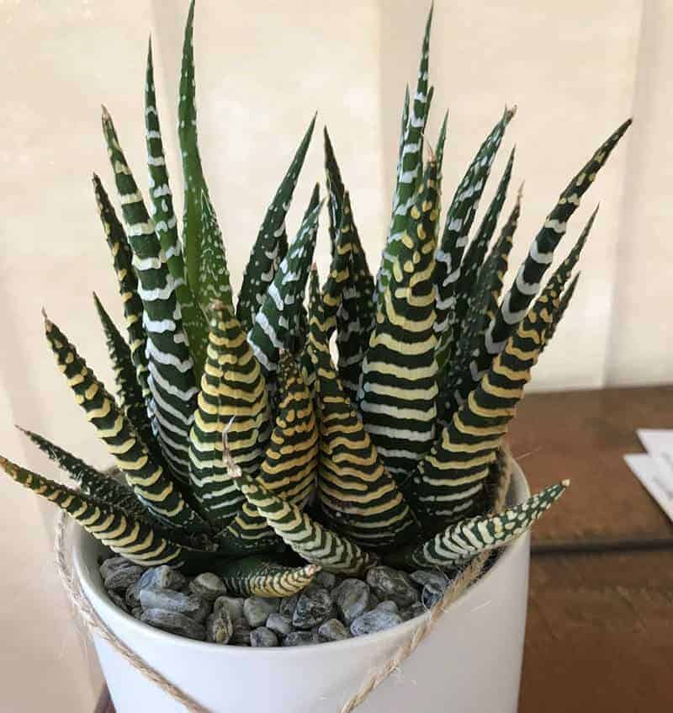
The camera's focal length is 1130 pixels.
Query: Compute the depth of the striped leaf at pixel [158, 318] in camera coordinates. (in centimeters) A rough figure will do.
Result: 25
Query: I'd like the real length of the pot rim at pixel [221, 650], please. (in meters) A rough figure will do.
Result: 0.10
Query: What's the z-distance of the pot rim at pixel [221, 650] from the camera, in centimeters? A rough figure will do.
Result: 24
